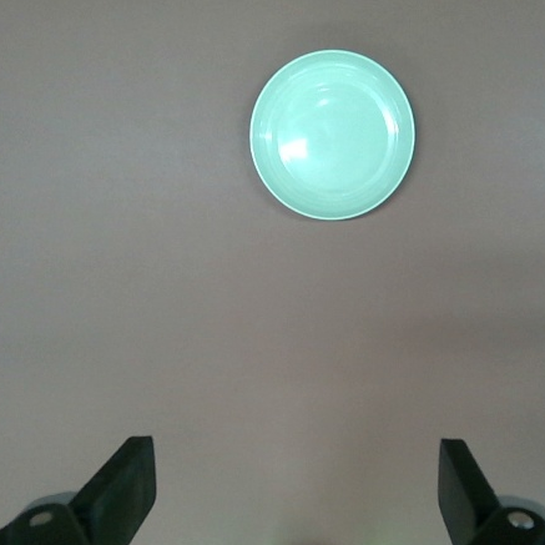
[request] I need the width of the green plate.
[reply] 20.2 cm
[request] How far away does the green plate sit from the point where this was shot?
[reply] 60.3 cm
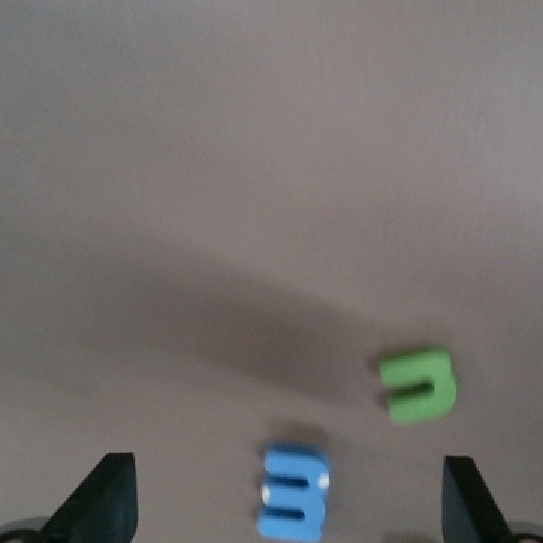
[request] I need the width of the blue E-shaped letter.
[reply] 2.4 cm
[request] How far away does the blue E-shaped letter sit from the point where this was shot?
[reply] 21.1 cm
